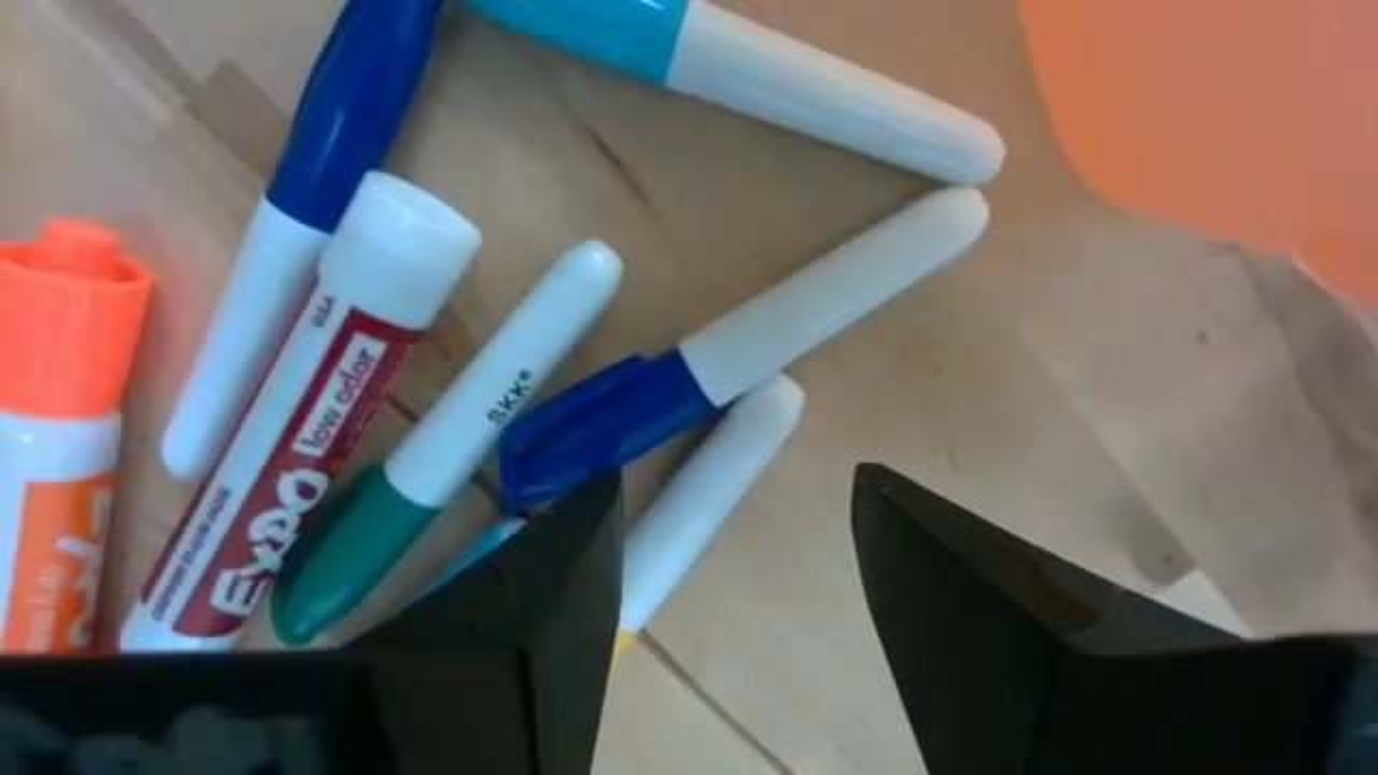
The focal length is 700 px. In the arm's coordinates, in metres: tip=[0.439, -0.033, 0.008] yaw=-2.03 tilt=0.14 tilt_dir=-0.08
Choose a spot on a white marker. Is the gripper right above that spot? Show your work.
White marker: pixel (700, 506)
Where the gripper would land: (751, 479)
Gap right in the picture ≈ -0.008 m
Gap up in the picture ≈ -0.005 m
Picture right, in the arm's axes = (cos(yaw), sin(yaw)) = (cos(-2.03), sin(-2.03)) = (-0.443, -0.896)
Picture up, in the arm's axes = (-sin(yaw), cos(yaw)) = (0.896, -0.443)
Move = gap right × picture right + gap up × picture up = -0.008 × (-0.443, -0.896) + (-0.005) × (0.896, -0.443) = (-0.001, 0.009) m
New position = tip + move = (0.439, -0.033) + (-0.001, 0.009) = (0.438, -0.024) m
Length of the move = √((-0.001)² + 0.009²) = 0.009 m
Lined up (within 0.02 m)? 0.009 < 0.02, so yes
